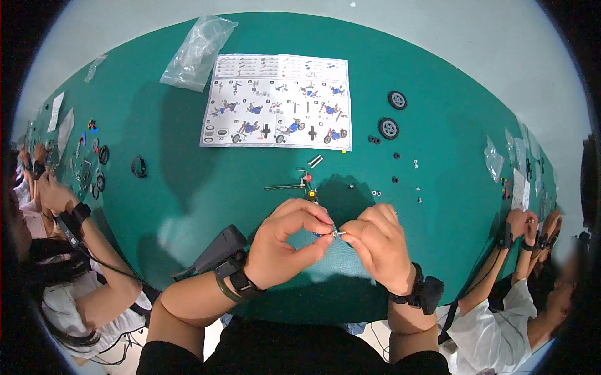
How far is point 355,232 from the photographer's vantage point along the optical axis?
19.6cm

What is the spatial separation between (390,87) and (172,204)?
1.399ft

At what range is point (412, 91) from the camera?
0.977 ft

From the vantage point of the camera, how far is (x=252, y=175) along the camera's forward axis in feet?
0.89

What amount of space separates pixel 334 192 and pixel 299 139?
0.303ft

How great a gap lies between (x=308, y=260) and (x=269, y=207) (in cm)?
10.7

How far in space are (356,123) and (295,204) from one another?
0.17 metres

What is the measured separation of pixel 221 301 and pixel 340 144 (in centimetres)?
27.5

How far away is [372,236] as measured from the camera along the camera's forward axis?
0.18 m

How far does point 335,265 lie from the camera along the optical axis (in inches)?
11.06

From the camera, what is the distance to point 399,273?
0.20 m

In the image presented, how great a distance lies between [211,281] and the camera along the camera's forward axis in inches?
8.11

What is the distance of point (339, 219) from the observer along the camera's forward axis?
0.936ft

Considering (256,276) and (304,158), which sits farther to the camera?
(304,158)

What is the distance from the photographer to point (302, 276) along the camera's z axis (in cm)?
28.0

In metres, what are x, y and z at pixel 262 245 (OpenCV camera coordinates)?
(-0.041, 0.065, 0.191)

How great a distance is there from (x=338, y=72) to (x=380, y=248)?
27.9 centimetres

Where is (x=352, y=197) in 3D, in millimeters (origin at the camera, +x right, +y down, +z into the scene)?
(76, 22, 284)

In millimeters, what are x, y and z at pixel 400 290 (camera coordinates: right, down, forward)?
(134, 146, 207)
